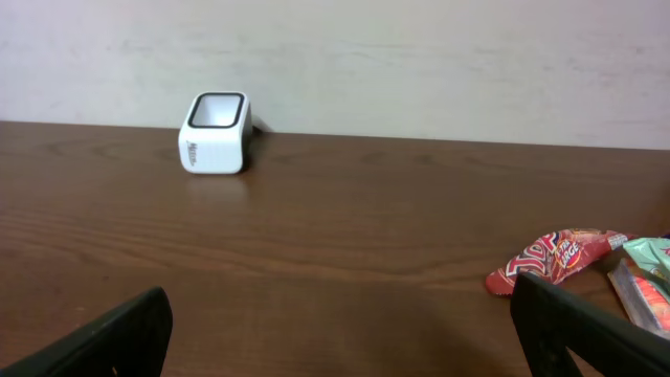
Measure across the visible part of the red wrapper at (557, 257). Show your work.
True size: about 4.0 cm
Edge pixels: (545, 236), (568, 275)
Size in the image = sqrt((568 - 545)^2 + (275 - 236)^2) = 45 px
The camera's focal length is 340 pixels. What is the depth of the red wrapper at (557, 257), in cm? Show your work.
Distance from the camera = focal length * true size / size in the image = 340 * 4.0 / 45 = 30.2 cm
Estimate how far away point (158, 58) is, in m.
0.580
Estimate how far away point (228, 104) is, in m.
0.514
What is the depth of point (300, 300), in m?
0.302
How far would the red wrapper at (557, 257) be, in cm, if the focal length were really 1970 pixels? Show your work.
Distance from the camera = focal length * true size / size in the image = 1970 * 4.0 / 45 = 175.1 cm
